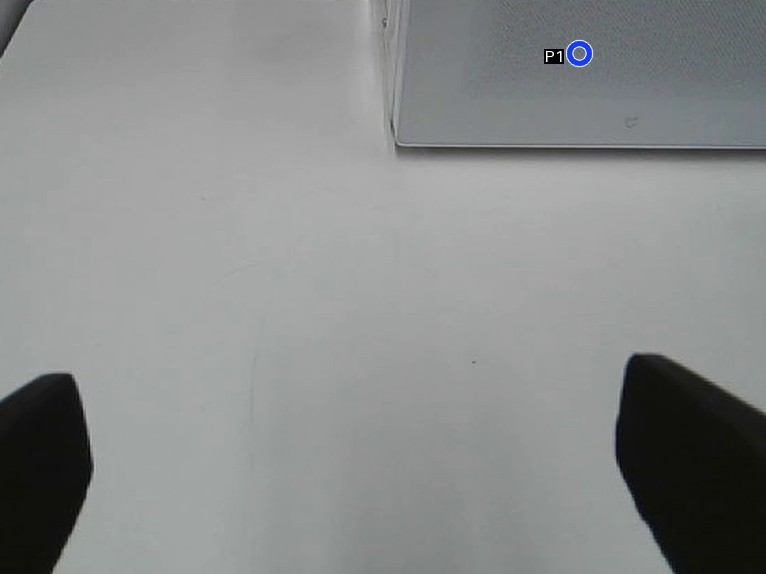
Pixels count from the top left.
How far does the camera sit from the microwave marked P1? 18.3 inches.
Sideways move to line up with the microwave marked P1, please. About 6.2 inches right.
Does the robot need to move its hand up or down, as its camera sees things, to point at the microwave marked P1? Shift up.
